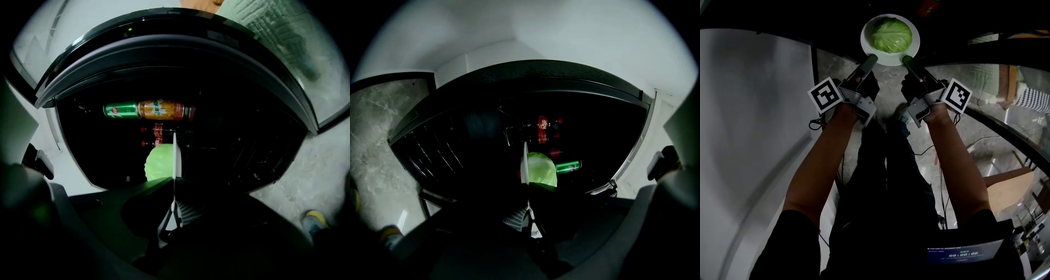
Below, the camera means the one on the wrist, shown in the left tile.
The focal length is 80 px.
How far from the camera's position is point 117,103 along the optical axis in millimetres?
148

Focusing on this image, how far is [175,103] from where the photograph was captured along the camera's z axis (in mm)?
147

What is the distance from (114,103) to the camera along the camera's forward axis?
0.486 feet
